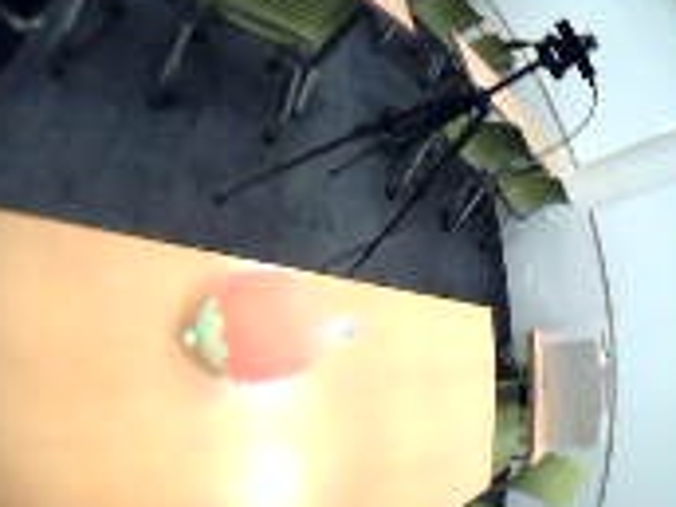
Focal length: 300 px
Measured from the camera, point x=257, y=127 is 1.368 metres away.
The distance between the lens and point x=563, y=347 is 0.923 metres.
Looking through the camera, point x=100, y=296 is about 0.246 metres away.
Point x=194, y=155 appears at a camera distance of 1.139 metres.
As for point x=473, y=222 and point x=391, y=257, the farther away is point x=473, y=222.
